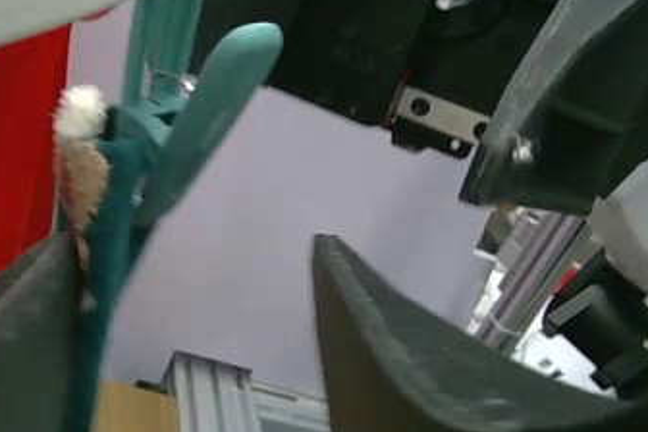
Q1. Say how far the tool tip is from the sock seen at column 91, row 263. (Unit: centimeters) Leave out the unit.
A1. 2.5

